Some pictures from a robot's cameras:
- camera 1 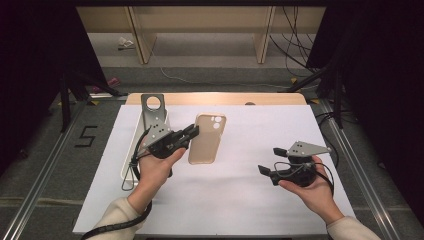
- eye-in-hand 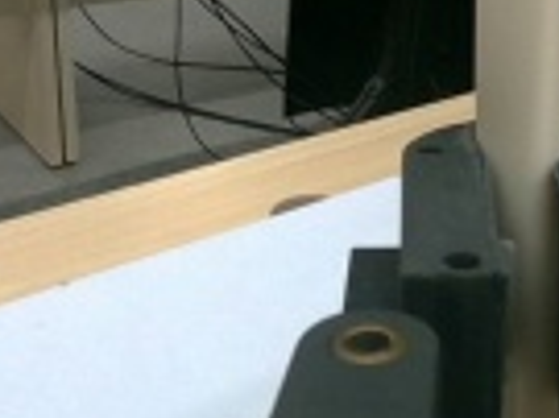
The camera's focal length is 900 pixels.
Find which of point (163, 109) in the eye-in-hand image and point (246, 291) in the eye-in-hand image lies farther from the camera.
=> Point (163, 109) in the eye-in-hand image
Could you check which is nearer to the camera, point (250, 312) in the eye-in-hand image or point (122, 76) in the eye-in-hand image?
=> Point (250, 312) in the eye-in-hand image
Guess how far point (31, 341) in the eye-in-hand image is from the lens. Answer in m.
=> 0.40 meters
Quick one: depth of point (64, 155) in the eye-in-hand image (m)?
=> 1.85 meters
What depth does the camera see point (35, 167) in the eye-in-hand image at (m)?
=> 1.87 meters
